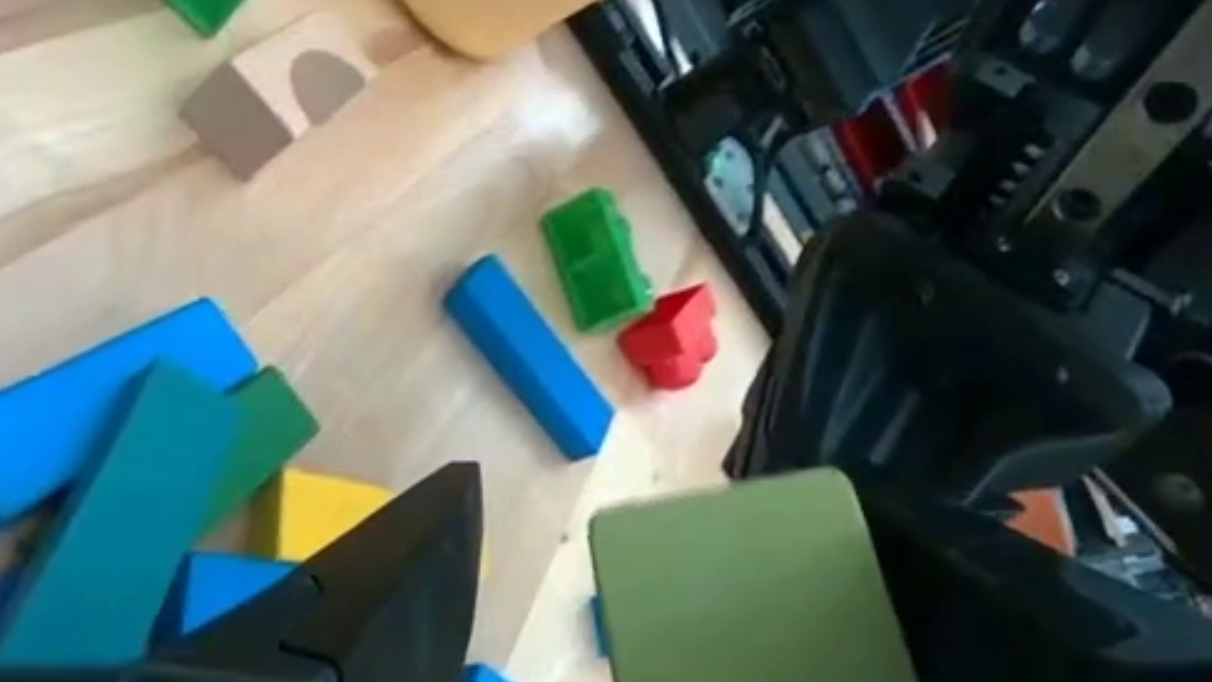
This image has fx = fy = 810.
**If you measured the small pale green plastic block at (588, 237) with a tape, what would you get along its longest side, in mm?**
I'd say 64 mm.

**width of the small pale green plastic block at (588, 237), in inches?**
Around 1.4 in, I'd say.

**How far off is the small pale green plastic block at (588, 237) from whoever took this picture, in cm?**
Roughly 38.7 cm from the viewpoint.

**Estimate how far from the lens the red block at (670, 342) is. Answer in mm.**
I'd say 401 mm.

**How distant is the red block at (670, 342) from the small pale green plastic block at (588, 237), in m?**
~0.066 m

